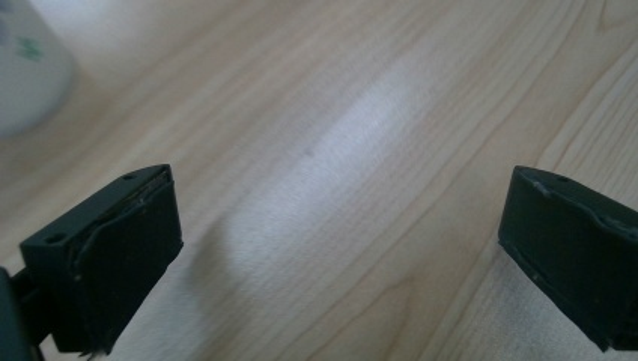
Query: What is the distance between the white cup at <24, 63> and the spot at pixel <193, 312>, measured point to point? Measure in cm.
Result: About 10.8 cm apart.
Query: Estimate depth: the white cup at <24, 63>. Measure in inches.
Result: Somewhere near 4.6 in.
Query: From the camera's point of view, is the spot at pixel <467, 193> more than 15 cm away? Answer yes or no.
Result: No
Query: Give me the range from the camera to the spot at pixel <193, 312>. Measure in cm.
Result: About 9.7 cm from the camera.
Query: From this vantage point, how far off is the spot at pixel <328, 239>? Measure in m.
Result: Roughly 0.105 m from the viewpoint.
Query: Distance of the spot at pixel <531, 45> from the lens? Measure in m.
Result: The spot at pixel <531, 45> sits about 0.136 m away.
